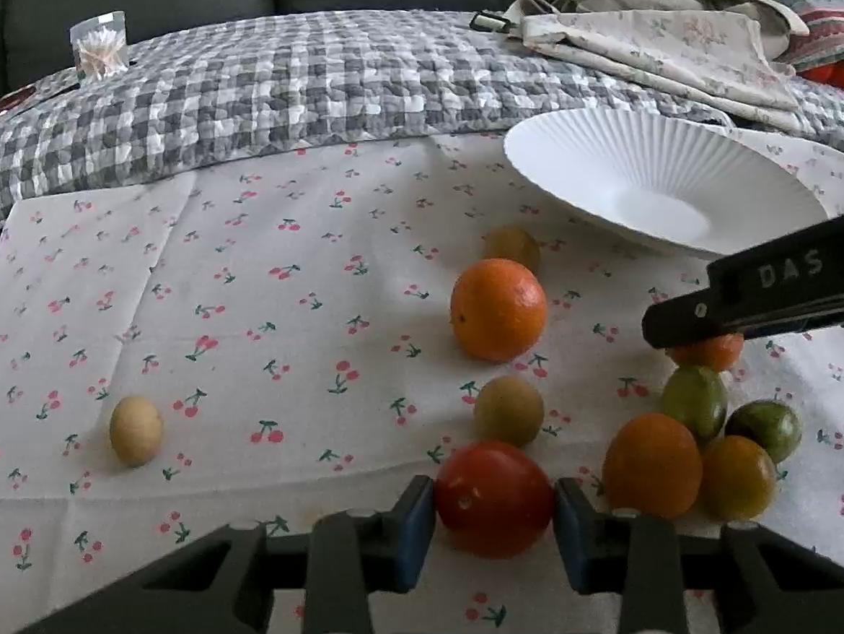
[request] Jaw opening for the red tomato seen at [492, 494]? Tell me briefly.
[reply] The red tomato seen at [492, 494]: about 2.9 centimeters.
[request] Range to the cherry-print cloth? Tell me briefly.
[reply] About 25.9 centimeters.
